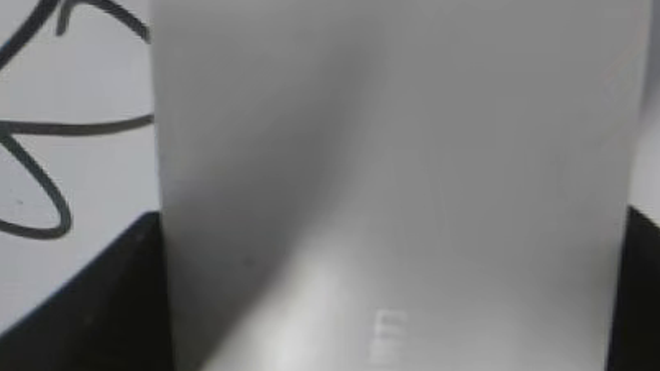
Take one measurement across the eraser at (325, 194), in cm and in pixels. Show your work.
Real span ≈ 6.1 cm
Opposite edges: (161, 194), (626, 194)
Apparent span = 626 - 161 = 465 px
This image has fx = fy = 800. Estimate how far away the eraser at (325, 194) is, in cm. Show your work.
Depth = focal length × real span / apparent span = 800 × 6.1 / 465 = 10.5 cm
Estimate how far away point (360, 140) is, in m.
0.103
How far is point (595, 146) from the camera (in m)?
0.104
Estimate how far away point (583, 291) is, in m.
0.108
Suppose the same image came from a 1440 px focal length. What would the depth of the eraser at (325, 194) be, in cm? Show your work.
Depth = focal length × real span / apparent span = 1440 × 6.1 / 465 = 18.9 cm
